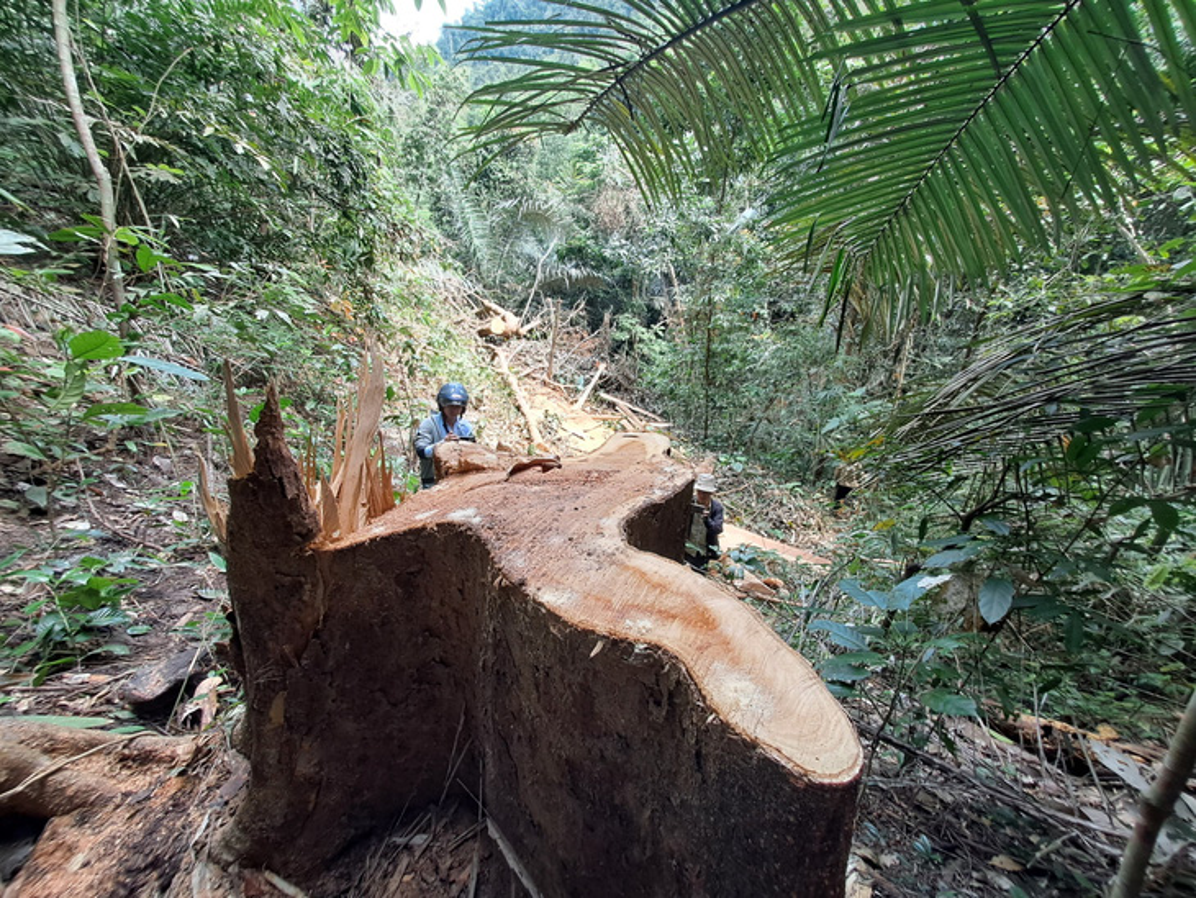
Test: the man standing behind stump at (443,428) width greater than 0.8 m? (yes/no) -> No
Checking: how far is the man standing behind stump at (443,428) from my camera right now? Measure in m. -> 4.11
